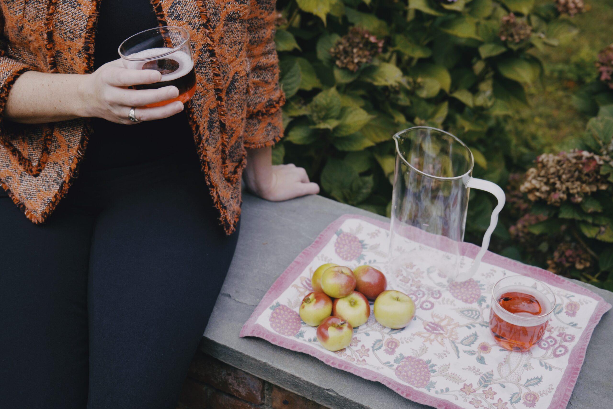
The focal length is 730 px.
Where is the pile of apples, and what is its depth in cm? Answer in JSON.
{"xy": [351, 303], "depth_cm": 108.5}
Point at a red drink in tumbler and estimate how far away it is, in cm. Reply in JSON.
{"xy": [520, 313], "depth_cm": 103.9}
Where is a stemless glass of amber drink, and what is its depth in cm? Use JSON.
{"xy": [162, 59], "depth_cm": 91.3}
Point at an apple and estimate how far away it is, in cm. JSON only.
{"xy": [393, 309], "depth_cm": 107.5}
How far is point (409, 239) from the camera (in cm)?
113.4
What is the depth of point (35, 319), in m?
1.028
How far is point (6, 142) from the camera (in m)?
1.085
